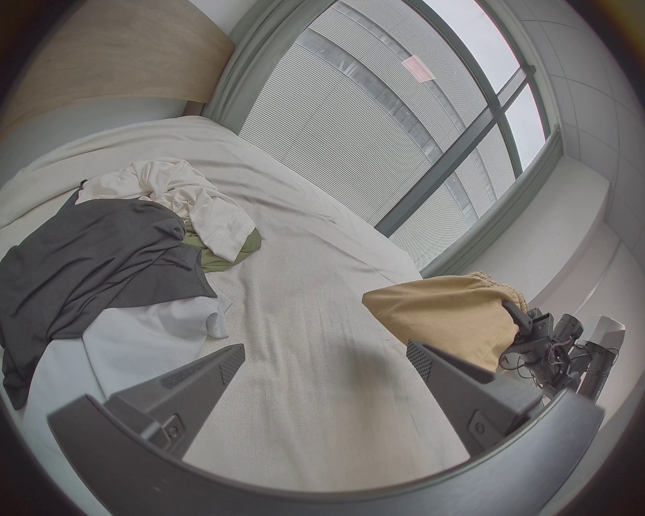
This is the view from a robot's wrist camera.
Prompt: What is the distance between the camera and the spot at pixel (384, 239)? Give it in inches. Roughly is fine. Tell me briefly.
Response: Somewhere near 50in.

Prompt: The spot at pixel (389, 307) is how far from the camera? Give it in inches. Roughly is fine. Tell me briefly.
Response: Its depth is about 10in.

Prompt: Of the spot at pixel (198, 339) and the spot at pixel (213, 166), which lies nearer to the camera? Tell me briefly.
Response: Closer: the spot at pixel (198, 339)

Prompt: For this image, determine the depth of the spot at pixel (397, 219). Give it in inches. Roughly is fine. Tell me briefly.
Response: That's 54in.

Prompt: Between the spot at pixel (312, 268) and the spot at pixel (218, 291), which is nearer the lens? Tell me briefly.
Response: The spot at pixel (218, 291) is nearer the lens.

